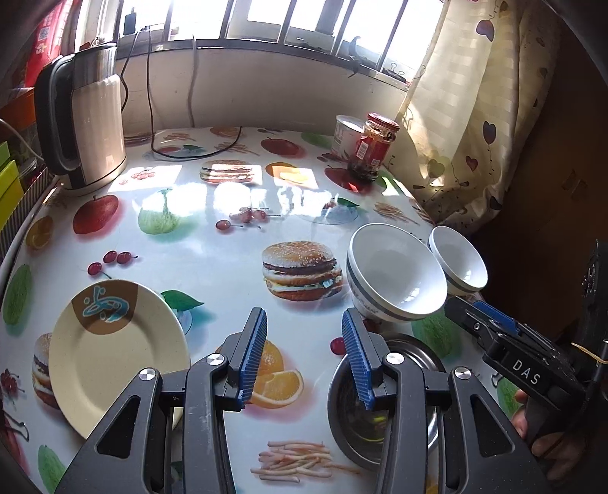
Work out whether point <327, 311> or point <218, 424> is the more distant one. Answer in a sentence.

Comparing how far point <327, 311> and point <218, 424> are from the camera, the farther is point <327, 311>.

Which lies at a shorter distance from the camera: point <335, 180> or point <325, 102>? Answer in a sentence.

Of point <325, 102> and point <335, 180>, the one nearer the lens is point <335, 180>.

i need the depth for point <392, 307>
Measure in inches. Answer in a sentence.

The range from the camera to point <392, 307> is 6.8 inches.

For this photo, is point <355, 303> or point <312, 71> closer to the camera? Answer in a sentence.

Comparing point <355, 303> with point <312, 71>, the nearer to the camera is point <355, 303>.

